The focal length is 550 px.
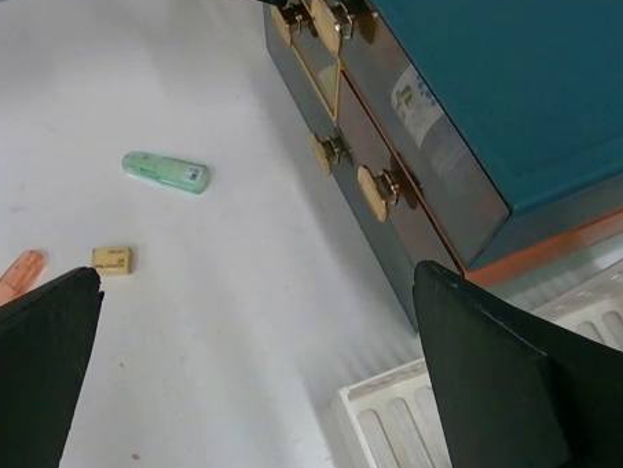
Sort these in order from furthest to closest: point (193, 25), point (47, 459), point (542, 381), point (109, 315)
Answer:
point (193, 25) → point (109, 315) → point (47, 459) → point (542, 381)

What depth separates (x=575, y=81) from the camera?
0.261m

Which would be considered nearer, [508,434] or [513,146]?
[508,434]

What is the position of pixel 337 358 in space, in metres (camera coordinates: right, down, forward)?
(0.020, 0.098, 0.439)

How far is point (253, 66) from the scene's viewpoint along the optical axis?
556 millimetres

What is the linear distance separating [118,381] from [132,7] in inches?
16.14

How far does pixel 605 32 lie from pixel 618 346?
0.268 metres

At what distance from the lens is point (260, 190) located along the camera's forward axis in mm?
498

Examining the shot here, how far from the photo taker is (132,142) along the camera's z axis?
517 mm

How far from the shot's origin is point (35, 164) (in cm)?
50.7

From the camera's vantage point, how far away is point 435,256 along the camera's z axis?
13.25 inches

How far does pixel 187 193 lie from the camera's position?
0.496m

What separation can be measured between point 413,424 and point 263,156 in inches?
10.44

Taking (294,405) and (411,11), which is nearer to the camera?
(411,11)

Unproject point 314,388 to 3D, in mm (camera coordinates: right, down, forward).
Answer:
(2, 120, 430)

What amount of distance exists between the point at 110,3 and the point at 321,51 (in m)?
0.334

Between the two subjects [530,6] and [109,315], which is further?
[109,315]

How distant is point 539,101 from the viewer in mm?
257

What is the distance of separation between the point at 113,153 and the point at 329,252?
230 millimetres

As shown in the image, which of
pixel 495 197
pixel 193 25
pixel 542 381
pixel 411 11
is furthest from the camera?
pixel 193 25

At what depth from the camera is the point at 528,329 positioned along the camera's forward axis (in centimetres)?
9.8

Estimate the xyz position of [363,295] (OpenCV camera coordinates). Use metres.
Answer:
(0.043, 0.050, 0.460)

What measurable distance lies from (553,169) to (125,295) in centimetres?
34.9
